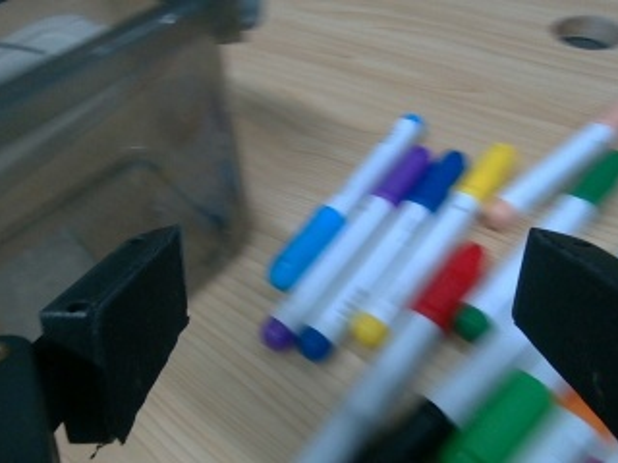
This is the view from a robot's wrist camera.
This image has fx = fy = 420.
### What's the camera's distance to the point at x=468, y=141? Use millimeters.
Maybe 250 millimeters.

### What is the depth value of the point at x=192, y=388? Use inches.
The camera is 7.0 inches from the point at x=192, y=388.

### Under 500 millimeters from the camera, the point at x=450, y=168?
Yes

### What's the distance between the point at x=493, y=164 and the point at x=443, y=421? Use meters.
approx 0.132 meters

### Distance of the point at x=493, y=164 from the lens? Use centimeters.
Somewhere near 21.6 centimeters.

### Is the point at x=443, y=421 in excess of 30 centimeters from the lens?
No

